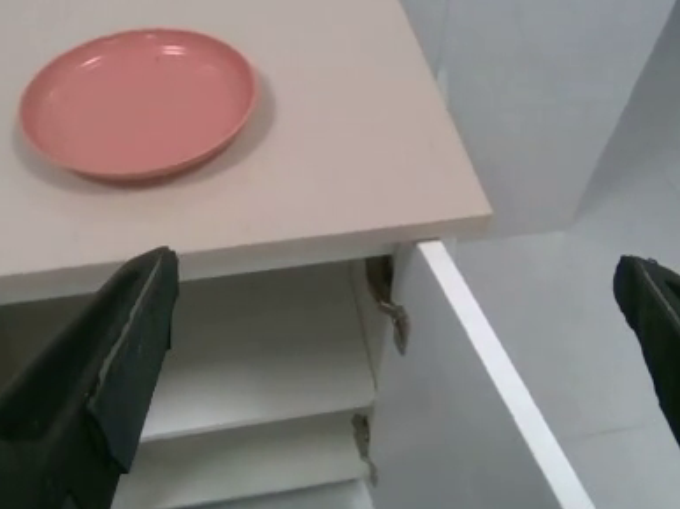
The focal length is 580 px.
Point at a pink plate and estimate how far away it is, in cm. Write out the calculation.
Pixel: (136, 106)
Opposite edges: (21, 105), (252, 105)
Span in pixels = 252 - 21 = 231 px
Real span ≈ 17.1 cm
Distance from the camera = focal length * real span / span in pixels = 580 * 17.1 / 231 = 42.9 cm
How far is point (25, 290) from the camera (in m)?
0.387
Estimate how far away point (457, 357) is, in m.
0.411
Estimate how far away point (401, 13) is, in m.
0.555
